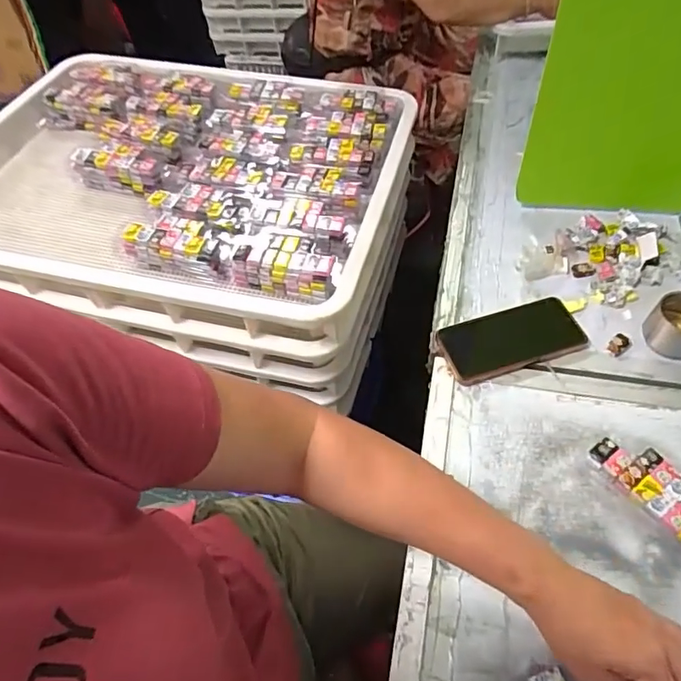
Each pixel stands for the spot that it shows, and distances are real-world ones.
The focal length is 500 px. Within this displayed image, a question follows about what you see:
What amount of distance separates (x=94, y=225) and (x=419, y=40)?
2.491 ft

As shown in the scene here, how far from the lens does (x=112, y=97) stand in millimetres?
797

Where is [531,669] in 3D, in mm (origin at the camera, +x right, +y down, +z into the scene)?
(158, 273, 402)

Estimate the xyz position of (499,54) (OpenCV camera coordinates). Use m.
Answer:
(0.295, -0.525, 0.925)

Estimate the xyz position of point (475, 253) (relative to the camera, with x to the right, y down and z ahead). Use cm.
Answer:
(18.6, -11.9, 68.4)

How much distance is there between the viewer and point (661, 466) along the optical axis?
47.4cm

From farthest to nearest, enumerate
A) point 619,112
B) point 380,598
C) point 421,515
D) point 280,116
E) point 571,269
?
point 619,112
point 280,116
point 571,269
point 380,598
point 421,515

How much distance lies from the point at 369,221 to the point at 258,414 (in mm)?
357

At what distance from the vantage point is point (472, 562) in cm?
37.5

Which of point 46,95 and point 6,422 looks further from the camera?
point 46,95

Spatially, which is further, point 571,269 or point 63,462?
point 571,269

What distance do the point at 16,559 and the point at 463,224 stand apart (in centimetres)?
65.0

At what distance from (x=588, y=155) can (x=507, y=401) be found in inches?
28.17

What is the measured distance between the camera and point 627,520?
1.518 ft

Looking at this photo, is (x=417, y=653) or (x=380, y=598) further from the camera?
(x=380, y=598)

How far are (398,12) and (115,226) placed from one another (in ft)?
2.166

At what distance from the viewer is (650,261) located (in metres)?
0.626

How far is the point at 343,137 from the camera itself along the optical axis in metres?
0.733

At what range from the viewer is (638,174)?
102.6 centimetres

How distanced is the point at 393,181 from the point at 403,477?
45.7cm

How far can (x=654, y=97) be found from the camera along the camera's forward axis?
2.850ft

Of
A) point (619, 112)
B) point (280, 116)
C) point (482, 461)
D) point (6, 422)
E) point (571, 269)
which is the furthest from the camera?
point (619, 112)

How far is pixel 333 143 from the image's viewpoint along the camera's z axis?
71.7 centimetres
